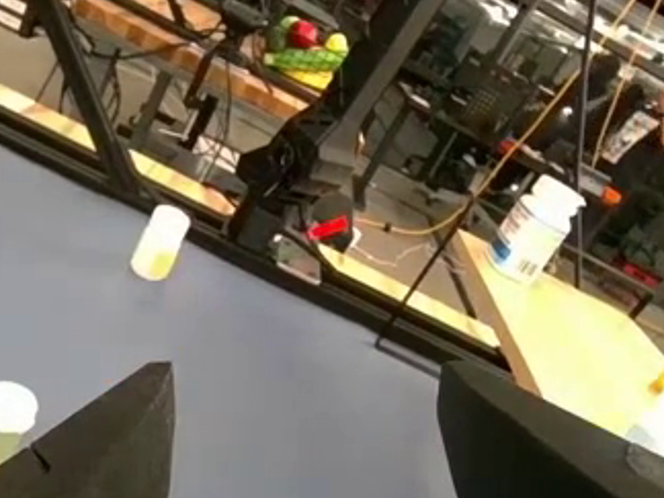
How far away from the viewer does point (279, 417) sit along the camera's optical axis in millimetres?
498

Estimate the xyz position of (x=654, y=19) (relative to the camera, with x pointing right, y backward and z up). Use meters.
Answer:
(1.757, -3.929, 1.255)

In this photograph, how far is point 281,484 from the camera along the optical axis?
43.3 cm

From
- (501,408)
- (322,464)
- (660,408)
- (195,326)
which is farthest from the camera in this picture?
(195,326)

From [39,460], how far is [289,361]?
20.36 inches

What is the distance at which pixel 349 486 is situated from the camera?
1.537 ft

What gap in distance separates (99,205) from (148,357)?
0.762 feet

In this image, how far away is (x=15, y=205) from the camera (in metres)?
0.567

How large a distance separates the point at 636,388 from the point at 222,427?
294 mm

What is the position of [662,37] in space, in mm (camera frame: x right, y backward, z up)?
(1819, -3965, 1164)

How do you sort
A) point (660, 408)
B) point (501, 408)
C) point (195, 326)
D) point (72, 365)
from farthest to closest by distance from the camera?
point (195, 326)
point (72, 365)
point (660, 408)
point (501, 408)

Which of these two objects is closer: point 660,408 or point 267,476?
point 660,408

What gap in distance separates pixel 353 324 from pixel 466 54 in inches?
132.03

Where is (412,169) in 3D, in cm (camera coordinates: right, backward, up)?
(44.9, -394.2, 45.4)

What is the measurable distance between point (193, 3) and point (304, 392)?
1.787 metres

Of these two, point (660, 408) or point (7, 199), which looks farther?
point (7, 199)

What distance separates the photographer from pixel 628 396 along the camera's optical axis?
46.3cm

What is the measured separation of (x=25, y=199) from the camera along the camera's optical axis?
1.918 ft

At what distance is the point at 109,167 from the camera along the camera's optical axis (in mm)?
662

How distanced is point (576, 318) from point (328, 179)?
25.9cm

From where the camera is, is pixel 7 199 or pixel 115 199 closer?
pixel 7 199

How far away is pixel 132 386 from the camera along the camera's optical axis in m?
0.092

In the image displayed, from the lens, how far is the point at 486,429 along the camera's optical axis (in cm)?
9.4
